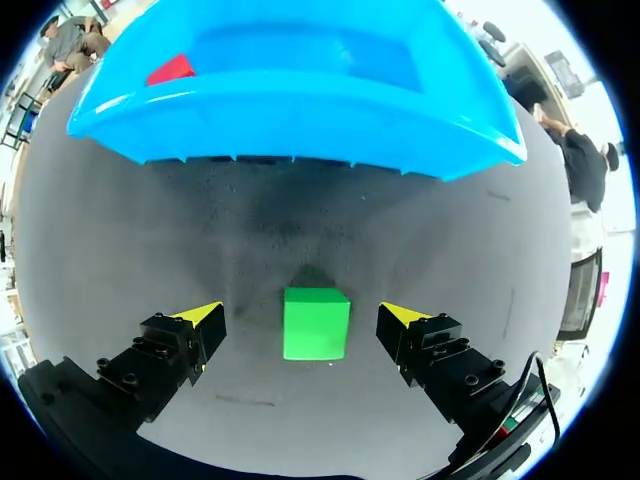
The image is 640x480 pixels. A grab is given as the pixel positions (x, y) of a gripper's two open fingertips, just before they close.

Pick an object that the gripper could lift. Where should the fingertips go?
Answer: [[263, 315], [357, 315]]

